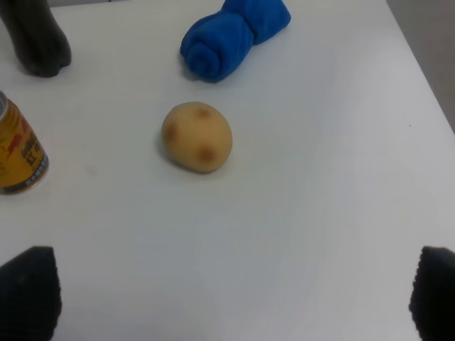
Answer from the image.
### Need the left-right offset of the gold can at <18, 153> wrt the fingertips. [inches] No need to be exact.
8 left

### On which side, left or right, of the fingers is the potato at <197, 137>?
left

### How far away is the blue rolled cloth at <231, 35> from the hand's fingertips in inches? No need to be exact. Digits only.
16

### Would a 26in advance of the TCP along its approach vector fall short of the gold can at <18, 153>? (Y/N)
N

